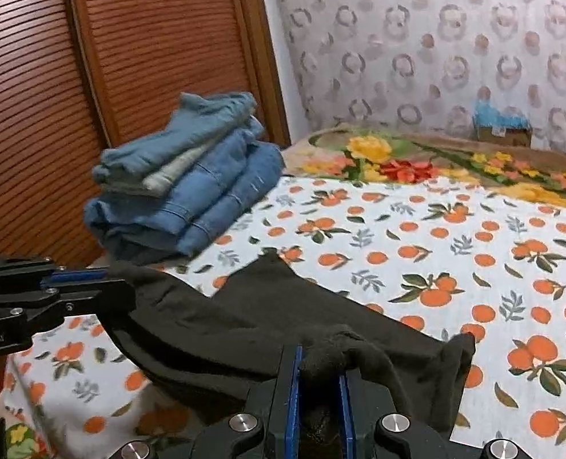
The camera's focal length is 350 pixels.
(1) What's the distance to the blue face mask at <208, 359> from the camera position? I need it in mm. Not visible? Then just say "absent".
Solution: absent
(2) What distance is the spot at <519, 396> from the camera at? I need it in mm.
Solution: about 173 mm
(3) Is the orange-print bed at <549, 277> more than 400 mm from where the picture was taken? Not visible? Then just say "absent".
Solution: no
